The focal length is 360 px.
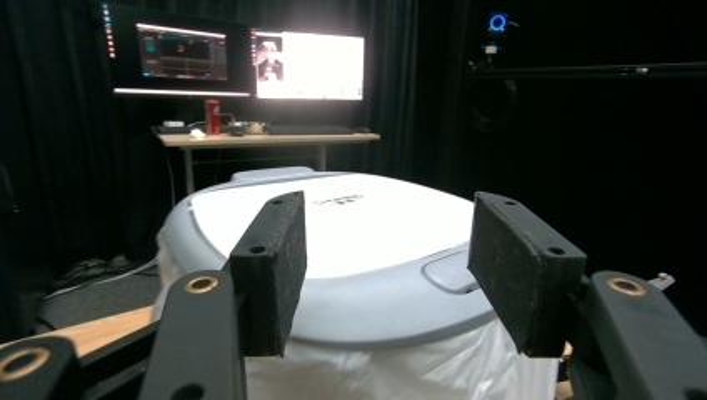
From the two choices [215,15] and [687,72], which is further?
[215,15]

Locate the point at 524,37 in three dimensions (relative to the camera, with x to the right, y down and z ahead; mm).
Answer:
(688, -659, 1451)

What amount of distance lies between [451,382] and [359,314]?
0.134 feet

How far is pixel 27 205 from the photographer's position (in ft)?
4.683

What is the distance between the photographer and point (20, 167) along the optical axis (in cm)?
140.1

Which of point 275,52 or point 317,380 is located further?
point 275,52

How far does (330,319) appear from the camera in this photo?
12.4 cm

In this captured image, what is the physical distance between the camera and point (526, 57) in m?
1.455

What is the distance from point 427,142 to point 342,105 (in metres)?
0.729

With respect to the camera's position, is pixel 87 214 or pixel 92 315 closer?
pixel 92 315

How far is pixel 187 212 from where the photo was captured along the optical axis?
20.4cm

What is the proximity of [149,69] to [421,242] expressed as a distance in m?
1.758

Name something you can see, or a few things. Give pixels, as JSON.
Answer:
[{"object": "cooker", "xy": [376, 242]}]

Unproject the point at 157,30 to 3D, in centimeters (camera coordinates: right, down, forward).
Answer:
(-84.3, -73.0, 154.2)

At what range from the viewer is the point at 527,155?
1520 millimetres

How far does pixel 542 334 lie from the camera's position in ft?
0.238

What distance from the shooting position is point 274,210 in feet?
0.296
